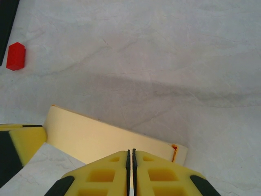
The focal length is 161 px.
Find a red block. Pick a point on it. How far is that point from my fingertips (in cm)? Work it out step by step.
Where the fingertips would meet: pixel (131, 159), depth: about 9.3 cm
Red block: pixel (16, 56), depth: about 38.1 cm
Ahead = object depth - fingertip depth = 38.1 - 9.3 = 28.8 cm
Right of the fingertips: about -27.1 cm
Down from the fingertips: about -13.6 cm
Straight-line distance = sqrt(ahead^2 + right^2 + down^2) = sqrt(28.8^2 + (-27.1)^2 + (-13.6)^2) = 41.8 cm
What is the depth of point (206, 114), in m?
0.22
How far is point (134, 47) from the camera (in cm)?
29.1
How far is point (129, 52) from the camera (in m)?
0.29
